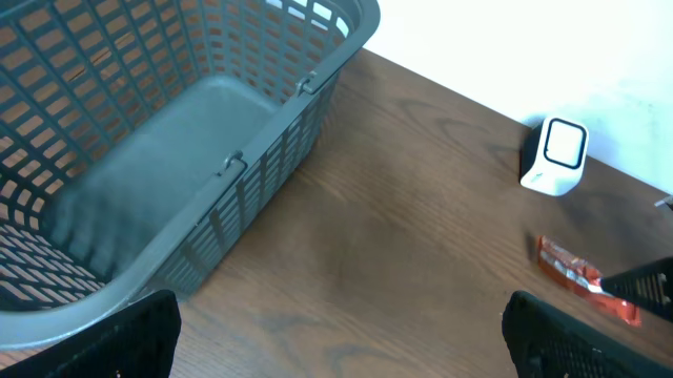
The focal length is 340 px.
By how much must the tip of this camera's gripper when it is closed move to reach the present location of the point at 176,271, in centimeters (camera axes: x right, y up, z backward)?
(-14.4, -4.0, -20.7)

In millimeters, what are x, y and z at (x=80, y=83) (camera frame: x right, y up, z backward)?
(-305, 124, -398)

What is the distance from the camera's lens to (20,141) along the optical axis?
0.365 meters

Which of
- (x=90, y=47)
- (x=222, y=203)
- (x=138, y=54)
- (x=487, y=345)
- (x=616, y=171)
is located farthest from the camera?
(x=616, y=171)

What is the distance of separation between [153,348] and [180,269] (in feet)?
0.805

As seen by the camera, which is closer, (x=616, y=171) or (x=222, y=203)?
(x=222, y=203)

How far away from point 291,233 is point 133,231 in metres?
0.215

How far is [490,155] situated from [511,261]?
0.207 metres

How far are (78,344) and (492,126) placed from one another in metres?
0.737

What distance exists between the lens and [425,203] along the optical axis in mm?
584

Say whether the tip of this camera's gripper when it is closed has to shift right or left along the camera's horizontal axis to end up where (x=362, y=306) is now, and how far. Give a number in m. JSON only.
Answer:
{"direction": "right", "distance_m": 0.034}

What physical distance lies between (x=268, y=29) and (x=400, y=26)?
0.990 feet

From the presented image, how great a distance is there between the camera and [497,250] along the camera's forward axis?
0.567m

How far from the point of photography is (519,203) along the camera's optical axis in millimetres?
617

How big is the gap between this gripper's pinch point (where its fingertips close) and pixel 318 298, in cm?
40.8

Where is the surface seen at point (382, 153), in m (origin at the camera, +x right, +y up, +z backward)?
(0.076, 0.063, -0.613)

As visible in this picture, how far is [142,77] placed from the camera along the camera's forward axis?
472mm

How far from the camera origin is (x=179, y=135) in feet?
1.739

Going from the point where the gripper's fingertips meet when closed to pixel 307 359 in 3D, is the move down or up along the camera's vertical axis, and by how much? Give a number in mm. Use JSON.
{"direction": "down", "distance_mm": 191}

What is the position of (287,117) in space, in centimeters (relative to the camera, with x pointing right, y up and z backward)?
(-4.3, 6.0, -28.5)

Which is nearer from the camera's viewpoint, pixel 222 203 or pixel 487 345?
pixel 222 203

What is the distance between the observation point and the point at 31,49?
13.06 inches

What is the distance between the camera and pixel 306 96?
0.294 metres

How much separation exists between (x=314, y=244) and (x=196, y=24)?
1.208ft

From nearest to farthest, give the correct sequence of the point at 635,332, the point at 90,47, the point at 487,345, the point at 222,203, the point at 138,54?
1. the point at 222,203
2. the point at 90,47
3. the point at 138,54
4. the point at 487,345
5. the point at 635,332

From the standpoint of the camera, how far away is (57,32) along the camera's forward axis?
354mm
